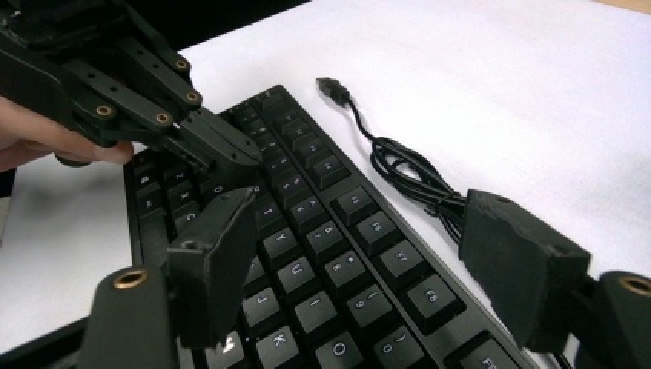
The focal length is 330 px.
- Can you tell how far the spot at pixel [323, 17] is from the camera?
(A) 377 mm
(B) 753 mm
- A
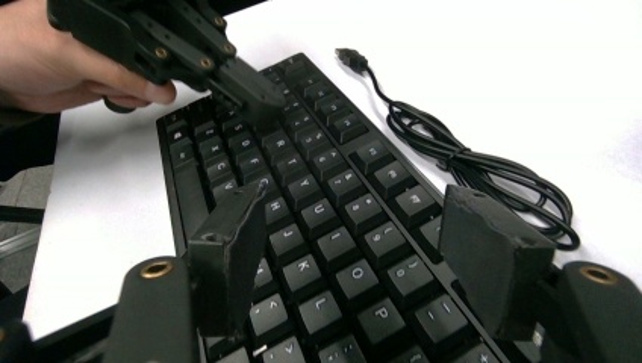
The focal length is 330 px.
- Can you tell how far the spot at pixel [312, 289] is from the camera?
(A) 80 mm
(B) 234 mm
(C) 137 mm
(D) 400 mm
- C
